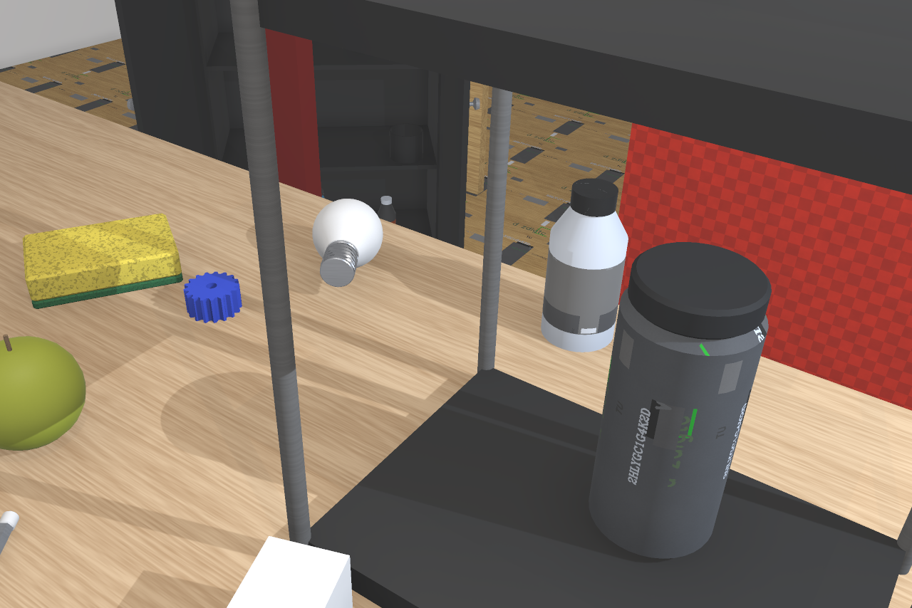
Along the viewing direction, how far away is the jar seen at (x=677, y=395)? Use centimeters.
38.1 centimetres.
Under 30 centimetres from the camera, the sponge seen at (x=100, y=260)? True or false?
False.
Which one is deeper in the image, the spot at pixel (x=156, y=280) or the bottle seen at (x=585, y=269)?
The spot at pixel (x=156, y=280).
